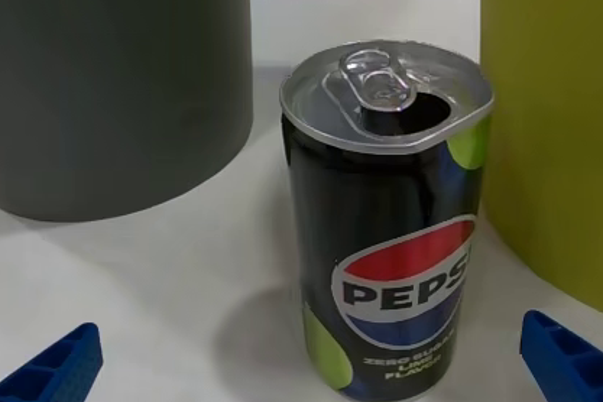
Longest visible extent of the can? (Unit: m) Leave out the unit.
=> 0.112
For a two-finger grasp, how wide is the can? (Unit: m) Leave out the unit.
=> 0.047
